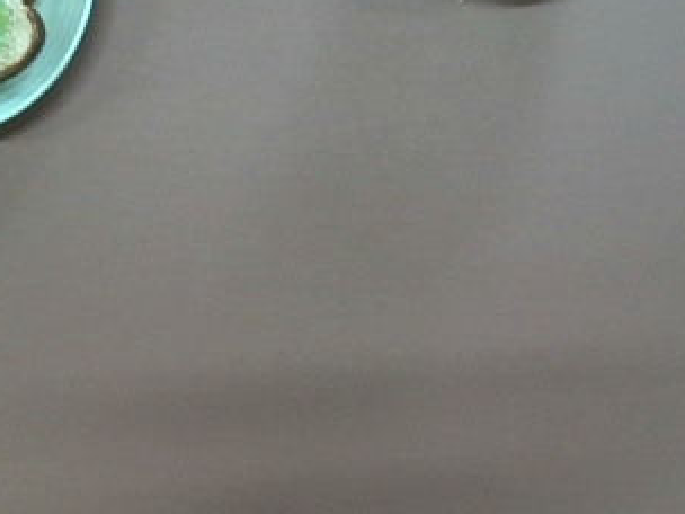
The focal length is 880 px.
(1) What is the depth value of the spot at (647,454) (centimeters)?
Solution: approximately 53.5 cm
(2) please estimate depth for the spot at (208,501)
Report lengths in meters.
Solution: approximately 0.543 m
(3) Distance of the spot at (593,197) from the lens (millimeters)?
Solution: approximately 526 mm
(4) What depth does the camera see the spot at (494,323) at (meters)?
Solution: approximately 0.532 m
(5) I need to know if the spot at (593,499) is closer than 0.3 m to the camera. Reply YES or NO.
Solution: NO
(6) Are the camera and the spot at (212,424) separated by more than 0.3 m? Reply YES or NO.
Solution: YES
